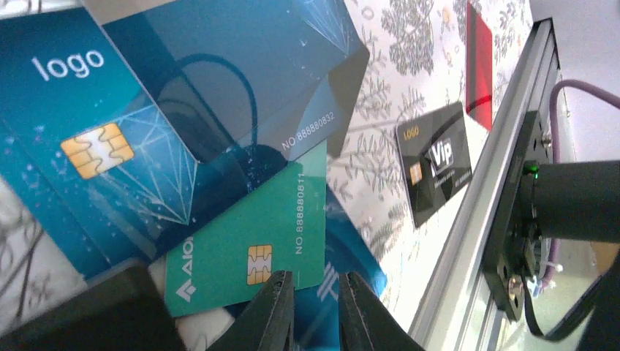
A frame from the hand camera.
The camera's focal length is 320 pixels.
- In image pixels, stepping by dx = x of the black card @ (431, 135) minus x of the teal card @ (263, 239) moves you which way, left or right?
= right
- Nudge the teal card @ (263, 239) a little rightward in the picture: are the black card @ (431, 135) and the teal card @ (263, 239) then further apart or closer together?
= closer together
